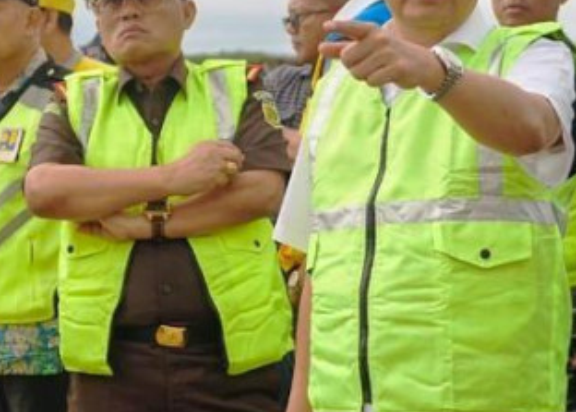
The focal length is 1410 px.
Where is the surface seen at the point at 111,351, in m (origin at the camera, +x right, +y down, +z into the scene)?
(-0.47, 0.39, 3.75)

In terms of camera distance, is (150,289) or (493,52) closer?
(493,52)

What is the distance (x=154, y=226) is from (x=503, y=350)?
4.20 ft

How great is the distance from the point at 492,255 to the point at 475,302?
10 centimetres

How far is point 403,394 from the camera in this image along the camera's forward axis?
9.13 feet

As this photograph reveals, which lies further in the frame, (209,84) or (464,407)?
(209,84)

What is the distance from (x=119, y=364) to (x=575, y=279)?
1.54m

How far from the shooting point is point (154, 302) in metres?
3.75

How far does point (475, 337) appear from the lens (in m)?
2.77

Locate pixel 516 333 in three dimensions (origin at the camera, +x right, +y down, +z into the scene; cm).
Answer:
(45, 25, 279)

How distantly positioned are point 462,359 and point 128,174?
129cm

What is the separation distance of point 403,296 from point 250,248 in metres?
1.12

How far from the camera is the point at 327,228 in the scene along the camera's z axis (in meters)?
2.99

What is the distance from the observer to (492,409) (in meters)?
2.76

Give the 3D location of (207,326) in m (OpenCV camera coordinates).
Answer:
(-0.21, 0.32, 3.76)

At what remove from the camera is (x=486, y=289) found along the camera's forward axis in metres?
2.78

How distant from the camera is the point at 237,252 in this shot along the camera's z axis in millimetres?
3828

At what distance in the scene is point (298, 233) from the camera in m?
3.30

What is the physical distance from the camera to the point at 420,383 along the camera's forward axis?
2.78 m

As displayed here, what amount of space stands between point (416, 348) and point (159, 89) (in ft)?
4.93
